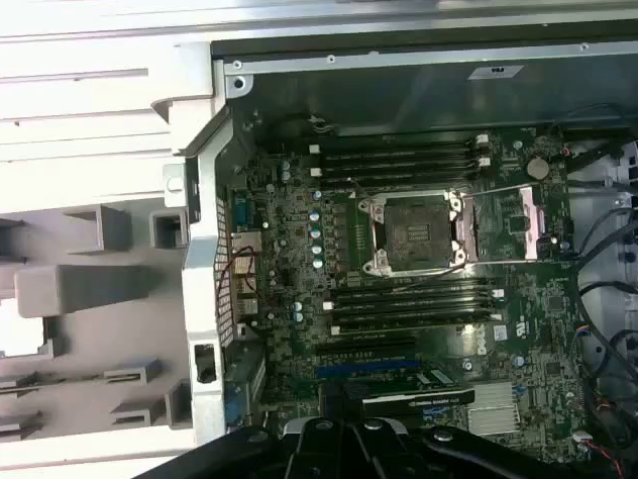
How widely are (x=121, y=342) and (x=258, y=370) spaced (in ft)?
0.48

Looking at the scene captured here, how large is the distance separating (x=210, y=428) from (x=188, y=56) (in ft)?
0.64

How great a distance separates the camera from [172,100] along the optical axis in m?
0.21

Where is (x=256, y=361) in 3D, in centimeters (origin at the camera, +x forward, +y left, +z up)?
(30.8, 4.8, -9.4)

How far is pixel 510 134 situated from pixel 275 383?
12.29 inches

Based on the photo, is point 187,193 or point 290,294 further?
point 290,294

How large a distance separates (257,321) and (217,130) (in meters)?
0.18

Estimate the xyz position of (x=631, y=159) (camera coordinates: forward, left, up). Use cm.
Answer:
(37.6, -29.5, 7.6)

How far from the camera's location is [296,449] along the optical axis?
0.11m

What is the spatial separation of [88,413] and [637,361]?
0.51 metres

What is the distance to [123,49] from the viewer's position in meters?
0.38

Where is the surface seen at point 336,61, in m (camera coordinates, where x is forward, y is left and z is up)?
(0.215, -0.009, 0.095)

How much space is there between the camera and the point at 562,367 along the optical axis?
1.181ft

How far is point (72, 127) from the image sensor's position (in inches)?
14.86

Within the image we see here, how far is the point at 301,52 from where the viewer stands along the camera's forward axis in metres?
0.21

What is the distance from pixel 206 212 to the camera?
22.3 cm

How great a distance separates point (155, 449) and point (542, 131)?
1.522 ft

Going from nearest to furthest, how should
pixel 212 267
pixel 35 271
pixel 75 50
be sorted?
pixel 212 267 → pixel 35 271 → pixel 75 50

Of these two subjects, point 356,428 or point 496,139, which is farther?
point 496,139

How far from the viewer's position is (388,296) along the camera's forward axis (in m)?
0.36

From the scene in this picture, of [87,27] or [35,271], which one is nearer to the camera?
[35,271]

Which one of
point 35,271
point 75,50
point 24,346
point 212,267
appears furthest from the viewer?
point 75,50

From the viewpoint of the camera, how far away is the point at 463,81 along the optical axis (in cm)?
26.2
